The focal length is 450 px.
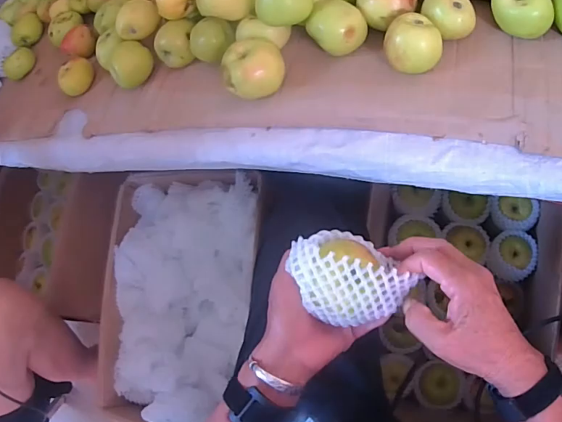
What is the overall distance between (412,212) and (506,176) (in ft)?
1.070

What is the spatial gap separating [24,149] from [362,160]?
0.523m

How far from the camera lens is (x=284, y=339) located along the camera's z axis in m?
0.339

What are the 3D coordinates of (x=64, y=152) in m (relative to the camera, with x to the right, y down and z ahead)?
(-0.308, -0.091, 0.574)

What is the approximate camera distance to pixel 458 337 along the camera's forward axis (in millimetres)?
293

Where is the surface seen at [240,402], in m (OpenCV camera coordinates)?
(-0.036, 0.149, 0.330)

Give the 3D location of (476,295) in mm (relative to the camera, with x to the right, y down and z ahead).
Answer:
(139, 58, 292)

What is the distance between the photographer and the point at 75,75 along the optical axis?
575 mm

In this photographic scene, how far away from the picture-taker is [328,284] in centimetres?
32.7

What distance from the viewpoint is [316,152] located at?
0.446m

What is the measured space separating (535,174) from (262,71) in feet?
0.924

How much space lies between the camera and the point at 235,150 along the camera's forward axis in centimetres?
48.0

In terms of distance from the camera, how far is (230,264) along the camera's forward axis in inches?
26.94

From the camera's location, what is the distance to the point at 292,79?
47.1 centimetres

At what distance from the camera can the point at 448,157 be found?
400 mm
